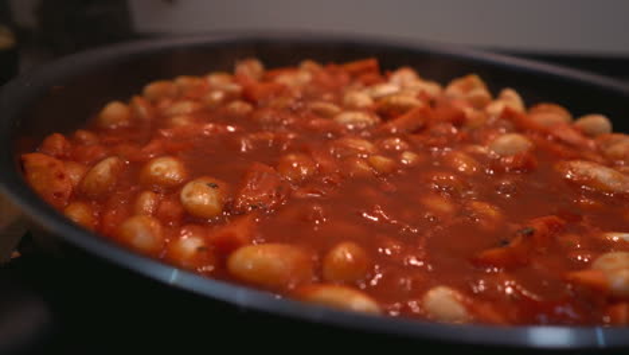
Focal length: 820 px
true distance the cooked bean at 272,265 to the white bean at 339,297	20mm.
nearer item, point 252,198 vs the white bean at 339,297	The white bean at 339,297.
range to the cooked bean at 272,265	184mm.
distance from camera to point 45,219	169mm.
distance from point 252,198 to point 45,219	59mm.
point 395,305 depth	183mm.
